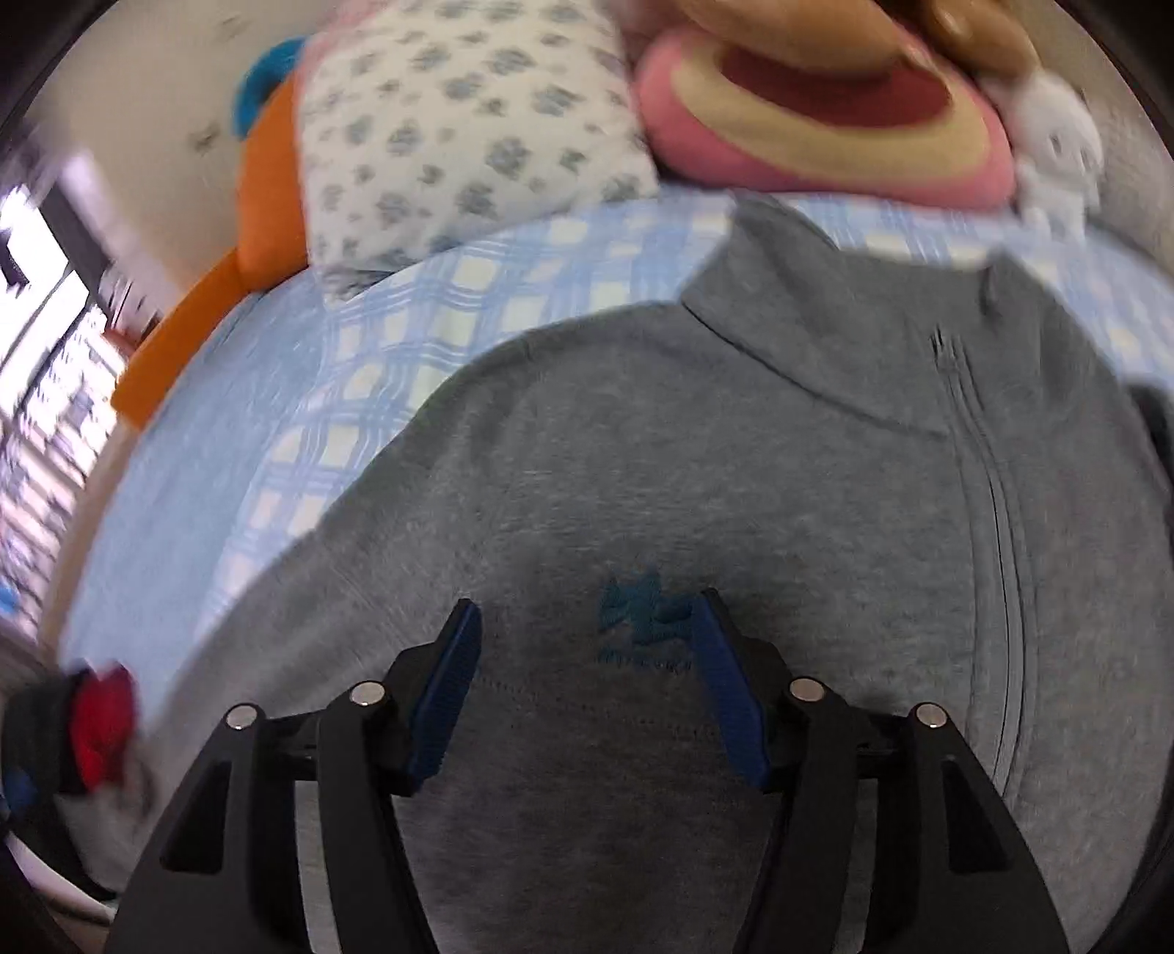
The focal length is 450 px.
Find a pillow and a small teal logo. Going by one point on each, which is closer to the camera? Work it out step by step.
Pillow: at (454, 120), depth ≈ 26.9 cm
Small teal logo: at (650, 624), depth ≈ 12.2 cm
Compare the depths: 12.2 < 26.9
Closer: small teal logo
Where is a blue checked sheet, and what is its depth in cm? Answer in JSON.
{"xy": [295, 392], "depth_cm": 34.3}
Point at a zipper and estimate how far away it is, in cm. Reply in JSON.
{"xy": [952, 362], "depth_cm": 13.7}
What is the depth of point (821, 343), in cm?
14.7
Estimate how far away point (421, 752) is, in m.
0.060
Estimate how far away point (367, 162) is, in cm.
29.9
